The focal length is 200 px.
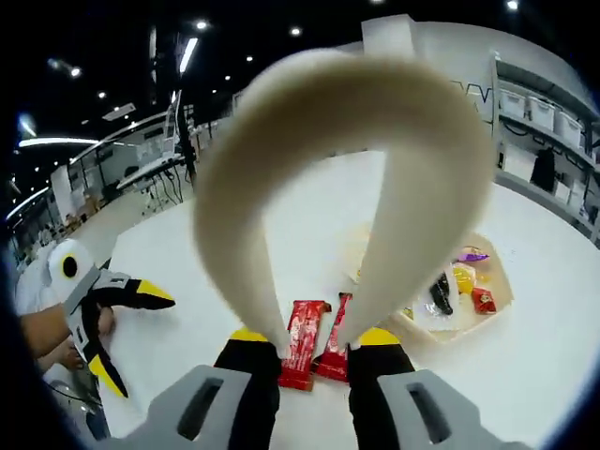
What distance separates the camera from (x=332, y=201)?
410 mm

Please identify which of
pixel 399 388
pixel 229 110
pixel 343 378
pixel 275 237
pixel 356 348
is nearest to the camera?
pixel 399 388

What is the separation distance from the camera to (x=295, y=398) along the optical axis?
11.2cm

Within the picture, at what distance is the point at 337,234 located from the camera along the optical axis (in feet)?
0.985

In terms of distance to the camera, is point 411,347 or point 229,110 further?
point 229,110

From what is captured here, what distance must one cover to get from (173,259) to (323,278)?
24.3cm

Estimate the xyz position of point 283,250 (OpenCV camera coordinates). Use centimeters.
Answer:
(-3.9, 2.3, 27.4)

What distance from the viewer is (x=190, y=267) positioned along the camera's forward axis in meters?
0.249

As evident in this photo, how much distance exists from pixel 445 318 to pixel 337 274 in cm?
13.3

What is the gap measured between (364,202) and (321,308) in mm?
283

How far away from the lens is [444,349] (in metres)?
0.129

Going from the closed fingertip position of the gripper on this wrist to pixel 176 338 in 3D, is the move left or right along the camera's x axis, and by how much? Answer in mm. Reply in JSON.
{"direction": "left", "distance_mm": 153}

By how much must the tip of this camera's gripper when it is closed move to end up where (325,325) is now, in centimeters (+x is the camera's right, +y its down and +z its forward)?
(0.1, 2.6, 3.6)

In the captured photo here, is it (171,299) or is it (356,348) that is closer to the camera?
(356,348)

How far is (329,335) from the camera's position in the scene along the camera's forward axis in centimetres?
15.3

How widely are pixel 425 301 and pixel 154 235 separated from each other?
49.1 centimetres

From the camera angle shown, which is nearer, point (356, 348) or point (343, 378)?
point (356, 348)

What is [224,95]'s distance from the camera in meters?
1.840

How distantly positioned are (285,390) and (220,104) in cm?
269.4

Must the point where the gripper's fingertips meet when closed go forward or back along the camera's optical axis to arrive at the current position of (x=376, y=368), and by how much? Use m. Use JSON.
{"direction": "back", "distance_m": 0.066}

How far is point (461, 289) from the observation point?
0.161 m

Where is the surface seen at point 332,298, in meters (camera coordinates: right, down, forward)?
(0.022, 0.067, 0.199)

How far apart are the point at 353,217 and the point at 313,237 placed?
0.301 feet

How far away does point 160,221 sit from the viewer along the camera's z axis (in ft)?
1.293

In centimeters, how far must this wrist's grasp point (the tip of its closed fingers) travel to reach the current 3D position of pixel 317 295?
7.7

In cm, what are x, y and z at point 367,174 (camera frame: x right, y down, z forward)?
(17.4, -18.4, 57.4)

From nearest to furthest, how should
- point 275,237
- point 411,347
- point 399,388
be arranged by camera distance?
1. point 399,388
2. point 411,347
3. point 275,237
